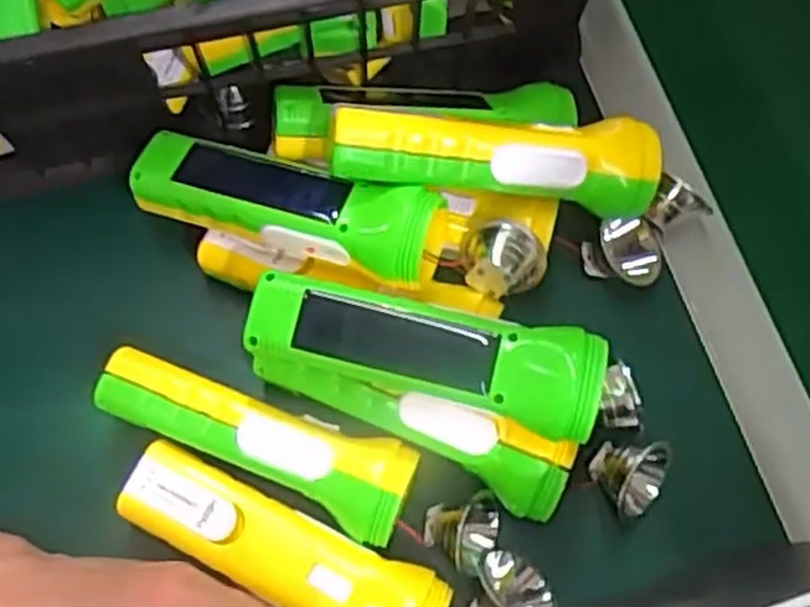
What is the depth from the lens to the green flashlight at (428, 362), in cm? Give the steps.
Edge pixels: (246, 314), (604, 391)
True size parallel to the image plane ≈ 17.3 cm
Size in the image = √((604 - 246)² + (391 - 314)²) = 366 px
Focal length ≈ 820 px
Distance from the camera = focal length × true size / size in the image = 820 × 17.3 / 366 = 38.8 cm
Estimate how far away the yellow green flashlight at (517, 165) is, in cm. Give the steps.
Edge pixels: (329, 158), (664, 171)
True size parallel to the image plane ≈ 17.0 cm
Size in the image = √((664 - 329)² + (171 - 158)²) = 335 px
Distance from the camera = focal length × true size / size in the image = 820 × 17.0 / 335 = 41.6 cm
